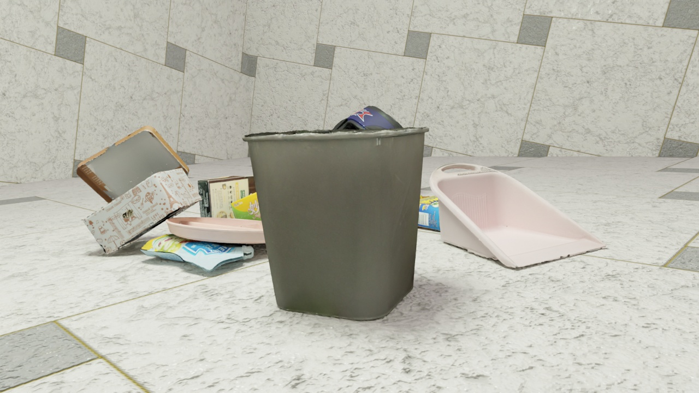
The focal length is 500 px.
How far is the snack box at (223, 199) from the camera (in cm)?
112.5
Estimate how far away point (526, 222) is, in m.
0.807
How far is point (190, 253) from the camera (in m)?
0.830
